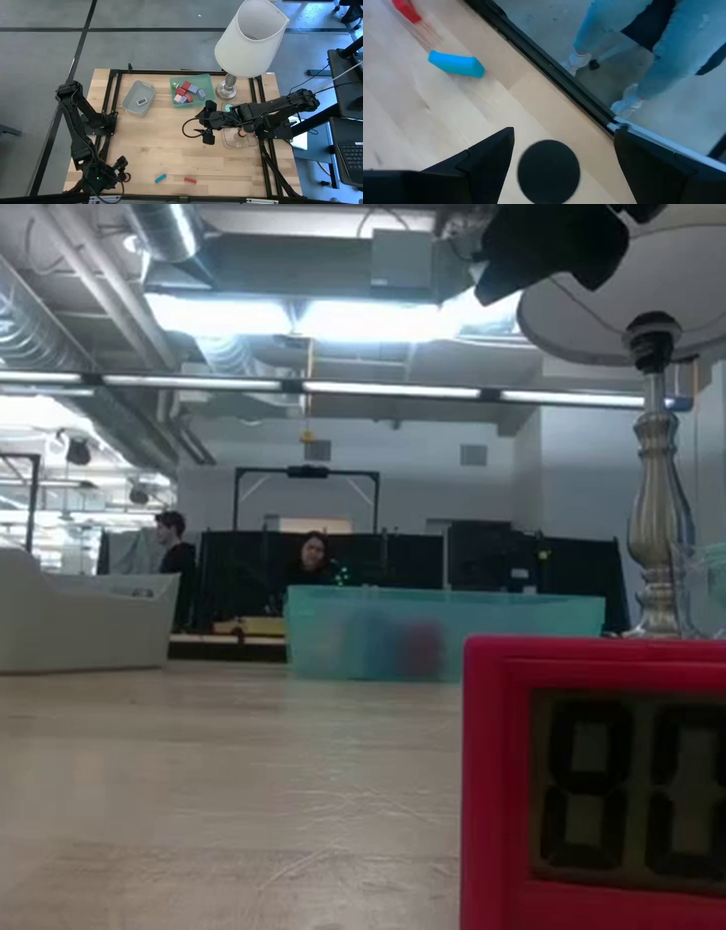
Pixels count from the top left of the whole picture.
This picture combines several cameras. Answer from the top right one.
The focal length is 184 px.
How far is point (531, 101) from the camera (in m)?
0.248
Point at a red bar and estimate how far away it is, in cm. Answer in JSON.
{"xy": [405, 10], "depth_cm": 26.9}
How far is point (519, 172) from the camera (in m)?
0.131
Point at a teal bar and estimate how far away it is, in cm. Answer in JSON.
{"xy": [456, 62], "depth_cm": 22.8}
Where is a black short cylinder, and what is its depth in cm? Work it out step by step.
Position in the image: (548, 171)
Endpoints: (517, 171), (580, 171)
Span in pixels = 580 - 517 = 63 px
Actual span ≈ 4.4 cm
Distance from the camera = focal length * actual span / span in pixels = 184 * 4.4 / 63 = 12.9 cm
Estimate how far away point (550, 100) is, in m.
0.247
